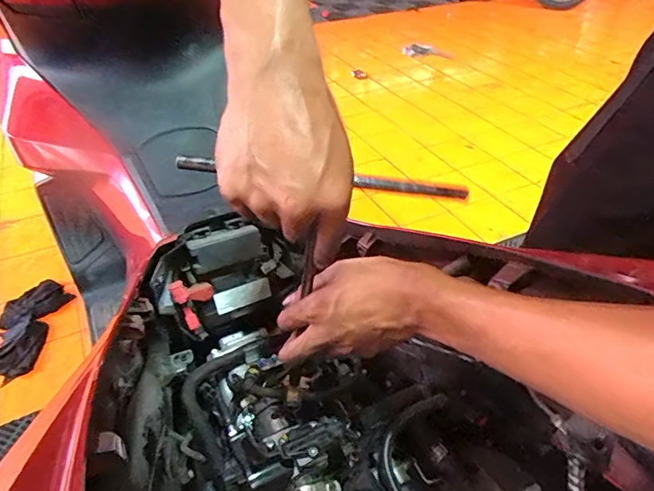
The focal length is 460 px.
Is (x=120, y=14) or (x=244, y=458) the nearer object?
(x=244, y=458)

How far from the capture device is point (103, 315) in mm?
918

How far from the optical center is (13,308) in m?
1.237

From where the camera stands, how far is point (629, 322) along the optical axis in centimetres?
21.9

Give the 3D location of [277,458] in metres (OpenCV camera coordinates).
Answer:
(-0.051, 0.216, 0.464)

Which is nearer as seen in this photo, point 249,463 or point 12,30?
point 249,463

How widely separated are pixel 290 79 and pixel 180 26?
0.543 m

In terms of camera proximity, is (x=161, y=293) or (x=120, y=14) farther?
(x=120, y=14)

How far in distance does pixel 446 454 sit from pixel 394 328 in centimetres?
23.1

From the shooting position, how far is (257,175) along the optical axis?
0.278 metres

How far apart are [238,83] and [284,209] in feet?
0.271

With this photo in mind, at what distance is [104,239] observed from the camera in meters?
0.920

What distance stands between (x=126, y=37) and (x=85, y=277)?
1.577ft

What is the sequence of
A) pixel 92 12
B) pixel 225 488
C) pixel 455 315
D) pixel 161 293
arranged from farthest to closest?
pixel 92 12, pixel 161 293, pixel 225 488, pixel 455 315

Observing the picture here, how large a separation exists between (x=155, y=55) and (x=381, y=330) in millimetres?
597

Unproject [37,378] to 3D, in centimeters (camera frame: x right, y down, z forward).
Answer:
(-70.8, 32.5, 108.7)

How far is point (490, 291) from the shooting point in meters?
0.298

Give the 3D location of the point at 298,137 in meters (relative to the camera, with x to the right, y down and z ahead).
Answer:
(-0.017, -0.065, 0.278)

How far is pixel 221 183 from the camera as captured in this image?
287mm

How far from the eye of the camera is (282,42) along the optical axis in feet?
0.908

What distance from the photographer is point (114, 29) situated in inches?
26.55

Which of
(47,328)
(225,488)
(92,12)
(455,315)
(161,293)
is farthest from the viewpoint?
(47,328)

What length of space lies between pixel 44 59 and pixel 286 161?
2.149 ft
